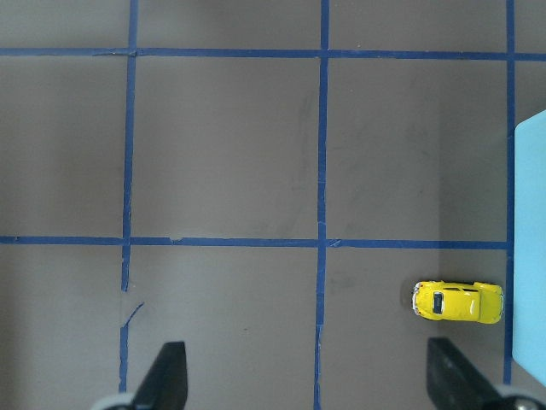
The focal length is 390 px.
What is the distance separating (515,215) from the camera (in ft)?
1.62

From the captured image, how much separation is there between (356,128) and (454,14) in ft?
0.63

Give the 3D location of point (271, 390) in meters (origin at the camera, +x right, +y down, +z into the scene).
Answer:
(-0.008, 0.238, 0.498)

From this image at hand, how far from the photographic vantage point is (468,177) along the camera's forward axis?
49.9cm

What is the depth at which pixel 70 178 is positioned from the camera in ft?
1.63

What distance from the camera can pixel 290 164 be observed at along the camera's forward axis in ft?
1.64

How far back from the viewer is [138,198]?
19.62 inches

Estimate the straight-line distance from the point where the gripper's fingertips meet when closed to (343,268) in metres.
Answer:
0.35

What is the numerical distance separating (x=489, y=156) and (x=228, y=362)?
16.57 inches

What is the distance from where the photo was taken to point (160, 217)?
0.50 metres

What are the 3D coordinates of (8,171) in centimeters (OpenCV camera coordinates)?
(-34.2, -4.0, 49.8)

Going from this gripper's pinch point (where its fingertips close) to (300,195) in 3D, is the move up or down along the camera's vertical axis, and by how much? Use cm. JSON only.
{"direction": "up", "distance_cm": 6.9}

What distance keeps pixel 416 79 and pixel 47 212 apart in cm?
49.7

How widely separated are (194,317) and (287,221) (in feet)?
0.55

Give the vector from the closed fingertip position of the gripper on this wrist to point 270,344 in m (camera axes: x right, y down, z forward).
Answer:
(-0.020, 0.120, 0.339)

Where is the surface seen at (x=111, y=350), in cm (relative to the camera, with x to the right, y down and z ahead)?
(-21.1, 18.7, 49.8)

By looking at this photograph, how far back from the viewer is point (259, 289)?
19.63 inches

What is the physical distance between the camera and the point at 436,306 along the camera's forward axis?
46.7 centimetres

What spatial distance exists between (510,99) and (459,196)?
139 mm

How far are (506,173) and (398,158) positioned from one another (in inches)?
5.44

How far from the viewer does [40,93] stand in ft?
1.64

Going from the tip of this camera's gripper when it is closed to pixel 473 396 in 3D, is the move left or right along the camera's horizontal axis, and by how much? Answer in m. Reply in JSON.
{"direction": "right", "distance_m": 0.044}
